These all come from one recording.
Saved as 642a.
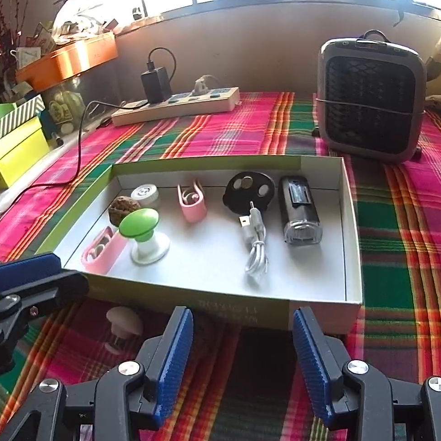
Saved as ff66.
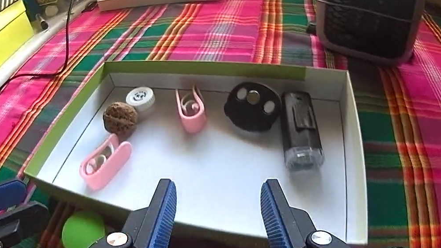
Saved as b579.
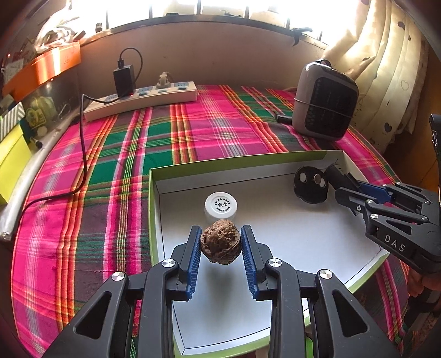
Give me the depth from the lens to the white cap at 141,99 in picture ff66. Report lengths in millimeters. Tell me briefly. 239 mm or so.
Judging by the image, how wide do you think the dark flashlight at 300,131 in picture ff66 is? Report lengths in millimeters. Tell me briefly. roughly 26 mm
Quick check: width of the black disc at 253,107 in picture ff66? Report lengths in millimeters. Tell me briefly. Around 45 mm across.
